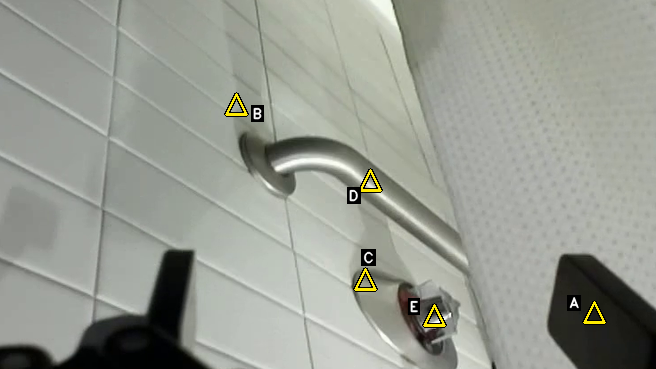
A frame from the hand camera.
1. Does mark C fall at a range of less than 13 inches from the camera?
No
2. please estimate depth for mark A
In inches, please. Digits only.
5.8
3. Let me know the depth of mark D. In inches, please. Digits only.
28.5
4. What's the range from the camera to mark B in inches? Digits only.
28.5
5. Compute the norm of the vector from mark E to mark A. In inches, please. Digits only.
23.9
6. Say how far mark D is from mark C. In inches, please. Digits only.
4.4
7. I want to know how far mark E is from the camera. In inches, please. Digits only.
29.2
